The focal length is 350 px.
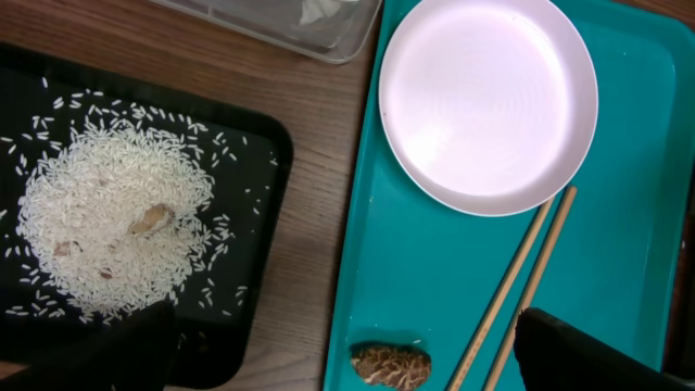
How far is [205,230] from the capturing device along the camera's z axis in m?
0.262

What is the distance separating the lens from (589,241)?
0.316 metres

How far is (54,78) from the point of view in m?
0.243

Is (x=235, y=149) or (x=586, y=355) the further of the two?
(x=235, y=149)

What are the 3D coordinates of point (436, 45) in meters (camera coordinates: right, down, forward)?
(0.071, -0.123, 0.284)

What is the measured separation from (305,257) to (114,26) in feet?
0.720

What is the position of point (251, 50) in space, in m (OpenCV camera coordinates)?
(-0.074, -0.111, 0.268)

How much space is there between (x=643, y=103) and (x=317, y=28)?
304 mm

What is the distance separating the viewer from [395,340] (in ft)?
0.946

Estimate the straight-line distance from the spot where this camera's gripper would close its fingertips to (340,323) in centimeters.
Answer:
19.0

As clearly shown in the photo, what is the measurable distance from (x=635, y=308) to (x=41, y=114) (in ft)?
1.689

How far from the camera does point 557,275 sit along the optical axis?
1.022ft

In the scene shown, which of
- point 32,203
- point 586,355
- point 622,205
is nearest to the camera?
point 586,355

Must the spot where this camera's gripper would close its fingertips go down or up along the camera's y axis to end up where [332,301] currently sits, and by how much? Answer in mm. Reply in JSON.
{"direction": "down", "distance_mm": 50}

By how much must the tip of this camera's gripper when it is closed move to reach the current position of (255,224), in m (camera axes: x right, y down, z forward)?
(-0.070, -0.013, 0.173)

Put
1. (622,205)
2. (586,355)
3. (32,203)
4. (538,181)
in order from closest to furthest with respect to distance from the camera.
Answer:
(586,355) → (32,203) → (538,181) → (622,205)

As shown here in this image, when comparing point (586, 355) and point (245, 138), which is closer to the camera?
point (586, 355)

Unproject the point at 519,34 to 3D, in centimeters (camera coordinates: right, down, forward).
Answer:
(14.4, -13.7, 29.5)

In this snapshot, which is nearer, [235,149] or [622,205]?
[235,149]

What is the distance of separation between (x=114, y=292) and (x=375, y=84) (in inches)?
9.65

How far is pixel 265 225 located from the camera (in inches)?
10.64

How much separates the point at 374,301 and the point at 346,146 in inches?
4.99

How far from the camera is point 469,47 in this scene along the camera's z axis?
0.950 ft

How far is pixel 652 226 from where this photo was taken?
0.326 metres

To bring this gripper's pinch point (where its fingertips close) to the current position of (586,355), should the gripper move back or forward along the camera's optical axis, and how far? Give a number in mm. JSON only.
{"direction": "back", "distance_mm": 26}

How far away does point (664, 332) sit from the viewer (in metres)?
0.316

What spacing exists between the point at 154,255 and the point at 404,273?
0.190 meters
